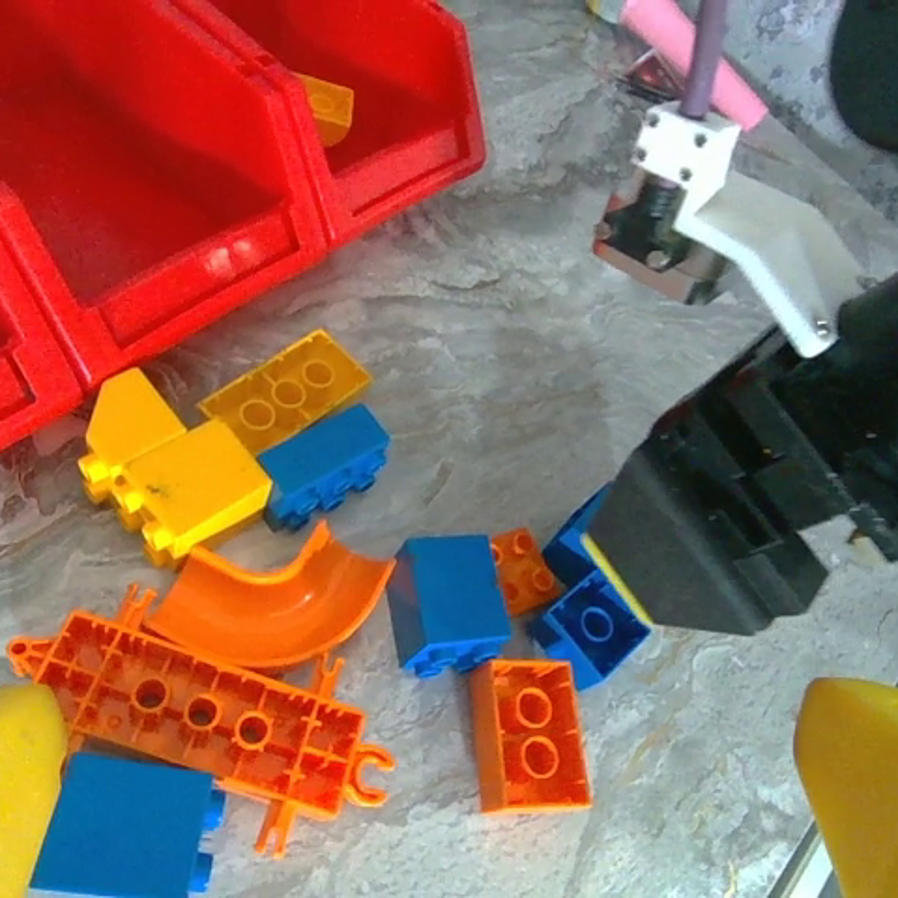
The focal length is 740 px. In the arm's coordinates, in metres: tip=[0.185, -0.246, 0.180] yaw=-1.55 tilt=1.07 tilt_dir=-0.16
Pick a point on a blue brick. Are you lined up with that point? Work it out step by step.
Blue brick: pixel (590, 631)
Going straight down, the gripper lands at: (266, 841)
Offset right in the image ≈ 0.116 m
Offset up in the image ≈ 0.077 m
Image right, in the arm's axes = (cos(yaw), sin(yaw)) = (cos(-1.55), sin(-1.55)) = (0.021, -1.000)
Image up, in the arm's axes = (-sin(yaw), cos(yaw)) = (1.000, 0.021)
Move = offset right · image right + offset up · image up = 0.116 · (0.021, -1.000) + 0.077 · (1.000, 0.021) = (0.079, -0.114) m
Target = tip + move = (0.185, -0.246) + (0.079, -0.114) = (0.264, -0.360) m
Length of the move = √(0.079² + (-0.114)²) = 0.139 m
Lined up (within 0.02 m)? 0.139 ≥ 0.02, so no
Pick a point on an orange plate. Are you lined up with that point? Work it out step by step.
Orange plate: pixel (266, 622)
Going straight down, the gripper lands at: (266, 841)
Offset right in the image ≈ -0.007 m
Offset up in the image ≈ 0.067 m
Image right, in the arm's axes = (cos(yaw), sin(yaw)) = (cos(-1.55), sin(-1.55)) = (0.021, -1.000)
Image up, in the arm's axes = (-sin(yaw), cos(yaw)) = (1.000, 0.021)
Move = offset right · image right + offset up · image up = -0.007 · (0.021, -1.000) + 0.067 · (1.000, 0.021) = (0.067, 0.008) m
Target = tip + move = (0.185, -0.246) + (0.067, 0.008) = (0.252, -0.238) m
Length of the move = √(0.067² + 0.008²) = 0.067 m
Lined up (within 0.02 m)? 0.067 ≥ 0.02, so no
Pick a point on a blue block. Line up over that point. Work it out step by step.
Blue block: pixel (449, 616)
Going straight down, the gripper lands at: (266, 841)
Offset right in the image ≈ 0.052 m
Offset up in the image ≈ 0.069 m
Image right, in the arm's axes = (cos(yaw), sin(yaw)) = (cos(-1.55), sin(-1.55)) = (0.021, -1.000)
Image up, in the arm's axes = (-sin(yaw), cos(yaw)) = (1.000, 0.021)
Move = offset right · image right + offset up · image up = 0.052 · (0.021, -1.000) + 0.069 · (1.000, 0.021) = (0.070, -0.051) m
Target = tip + move = (0.185, -0.246) + (0.070, -0.051) = (0.255, -0.297) m
Length of the move = √(0.070² + (-0.051)²) = 0.087 m
Lined up already (within 0.02 m)? 0.087 ≥ 0.02, so no
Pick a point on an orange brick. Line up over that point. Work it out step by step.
Orange brick: pixel (524, 700)
Going straight down, the gripper lands at: (266, 841)
Offset right in the image ≈ 0.086 m
Offset up in the image ≈ 0.047 m
Image right, in the arm's axes = (cos(yaw), sin(yaw)) = (cos(-1.55), sin(-1.55)) = (0.021, -1.000)
Image up, in the arm's axes = (-sin(yaw), cos(yaw)) = (1.000, 0.021)
Move = offset right · image right + offset up · image up = 0.086 · (0.021, -1.000) + 0.047 · (1.000, 0.021) = (0.049, -0.085) m
Target = tip + move = (0.185, -0.246) + (0.049, -0.085) = (0.234, -0.331) m
Length of the move = √(0.049² + (-0.085)²) = 0.098 m
Lined up already (within 0.02 m)? 0.098 ≥ 0.02, so no
